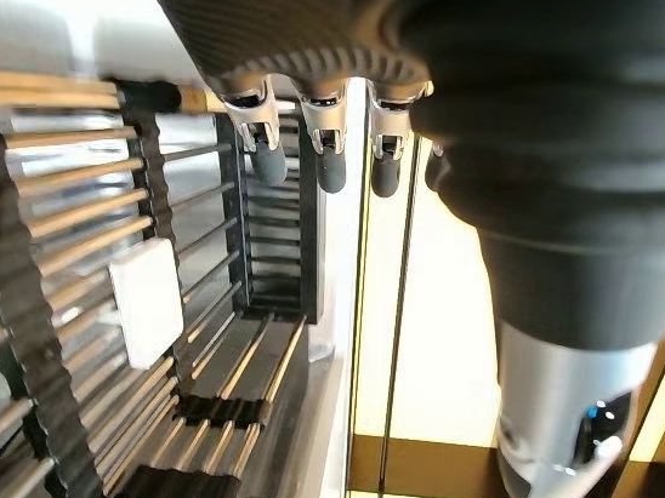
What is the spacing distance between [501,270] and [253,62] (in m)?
0.071

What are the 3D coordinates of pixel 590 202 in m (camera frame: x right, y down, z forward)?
(0.034, -0.006, 0.048)

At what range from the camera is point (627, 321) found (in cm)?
5.2

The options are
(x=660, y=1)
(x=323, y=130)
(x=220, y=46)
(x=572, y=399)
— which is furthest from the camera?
(x=323, y=130)

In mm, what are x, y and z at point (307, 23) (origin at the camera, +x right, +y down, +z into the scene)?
(-4, -40, 71)

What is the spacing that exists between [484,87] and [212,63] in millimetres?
68

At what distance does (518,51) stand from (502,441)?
0.221 feet

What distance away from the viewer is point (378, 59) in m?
0.081

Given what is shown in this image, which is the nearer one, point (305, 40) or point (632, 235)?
point (632, 235)

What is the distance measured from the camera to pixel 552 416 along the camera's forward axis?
0.202 ft

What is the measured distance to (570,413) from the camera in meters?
0.060

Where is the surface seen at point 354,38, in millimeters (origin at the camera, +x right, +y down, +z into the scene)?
(4, -37, 69)

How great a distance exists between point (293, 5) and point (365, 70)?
1.02 inches

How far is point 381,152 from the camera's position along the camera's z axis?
0.576 ft

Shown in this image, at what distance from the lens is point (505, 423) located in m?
0.071

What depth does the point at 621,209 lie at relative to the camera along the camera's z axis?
0.155ft

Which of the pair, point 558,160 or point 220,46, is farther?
point 220,46

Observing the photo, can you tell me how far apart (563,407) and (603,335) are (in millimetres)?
15

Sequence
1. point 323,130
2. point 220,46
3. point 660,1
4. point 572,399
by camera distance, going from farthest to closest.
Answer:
point 323,130, point 220,46, point 572,399, point 660,1

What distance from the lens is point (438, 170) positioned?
69mm

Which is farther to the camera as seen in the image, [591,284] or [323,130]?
[323,130]

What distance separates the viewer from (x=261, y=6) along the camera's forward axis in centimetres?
7.2
